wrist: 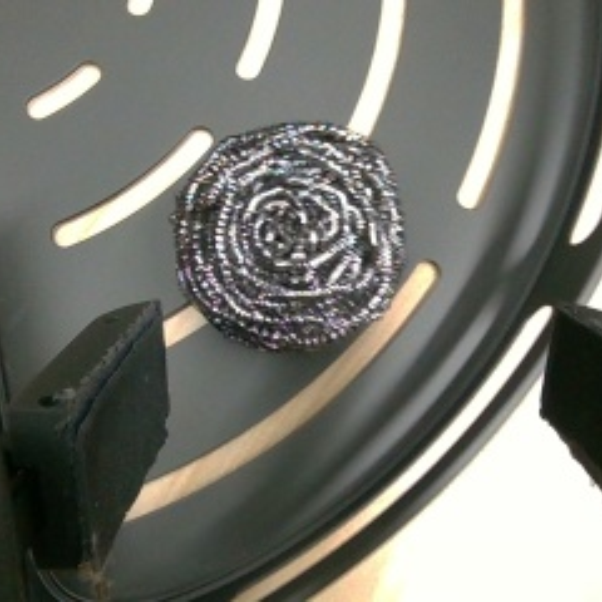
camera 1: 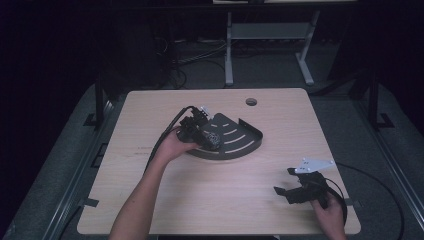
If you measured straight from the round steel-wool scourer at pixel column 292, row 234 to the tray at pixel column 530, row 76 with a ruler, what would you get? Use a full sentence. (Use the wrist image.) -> Taking depth into account, the round steel-wool scourer at pixel column 292, row 234 and the tray at pixel column 530, row 76 are 11.0 cm apart.
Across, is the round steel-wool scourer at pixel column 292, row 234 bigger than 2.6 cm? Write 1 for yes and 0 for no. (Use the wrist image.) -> 1
